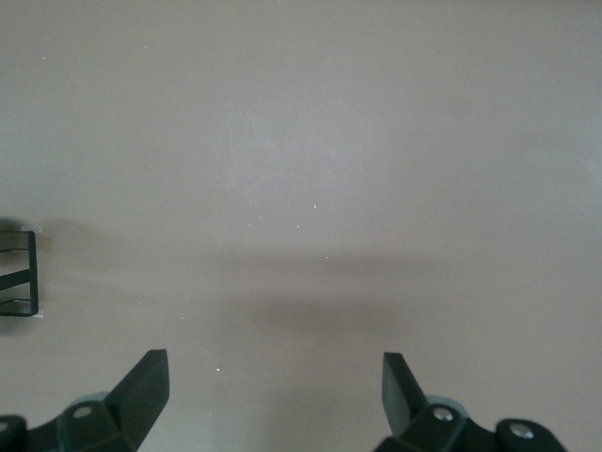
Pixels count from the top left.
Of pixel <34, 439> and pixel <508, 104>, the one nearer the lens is pixel <34, 439>.
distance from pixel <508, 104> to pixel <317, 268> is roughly 373 millimeters
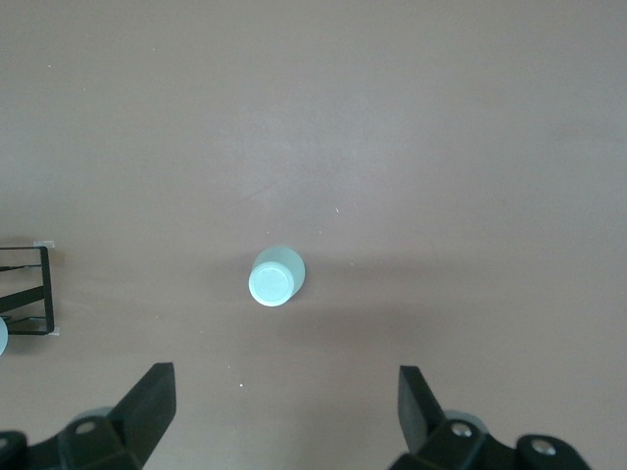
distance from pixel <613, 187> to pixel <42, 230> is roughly 818 millimeters
